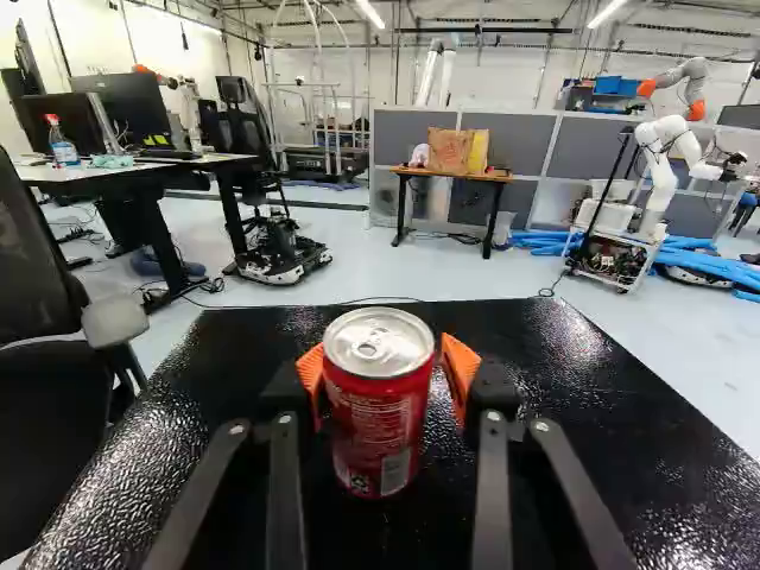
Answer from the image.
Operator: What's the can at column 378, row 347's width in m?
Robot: 0.047m.
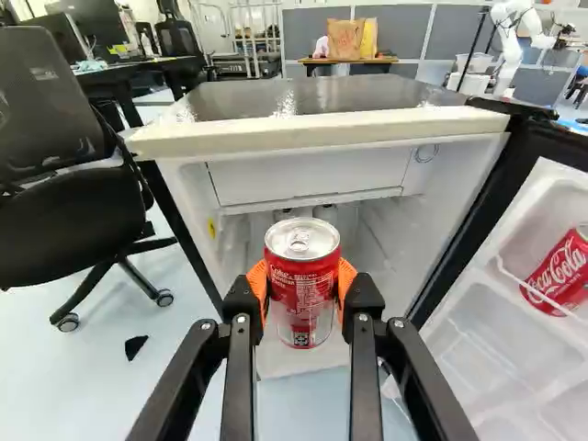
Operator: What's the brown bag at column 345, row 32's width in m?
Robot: 0.318m.
